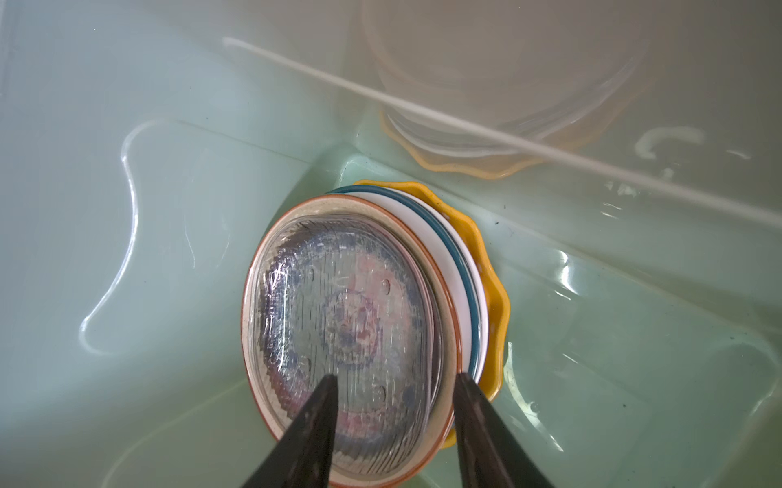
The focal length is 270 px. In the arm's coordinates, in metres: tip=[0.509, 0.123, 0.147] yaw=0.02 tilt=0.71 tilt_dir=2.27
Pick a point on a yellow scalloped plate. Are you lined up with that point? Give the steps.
Yellow scalloped plate: pixel (498, 302)
Spot straight below the gripper: (451, 332)
Offset right in the picture ≈ 0.022 m
Offset up in the picture ≈ 0.014 m
Picture right, in the arm's axes = (cos(yaw), sin(yaw)) = (cos(0.02), sin(0.02)) = (1.000, 0.020)
Picture up, in the arm's axes = (-sin(yaw), cos(yaw)) = (-0.020, 1.000)
Move = offset right × picture right + offset up × picture up = 0.022 × (1.000, 0.020) + 0.014 × (-0.020, 1.000) = (0.022, 0.014) m
Target = tip + move = (0.509, 0.123) + (0.022, 0.014) = (0.531, 0.137) m
Length of the move = √(0.022² + 0.014²) = 0.026 m
Lined up (within 0.02 m)? 0.026 ≥ 0.02, so no
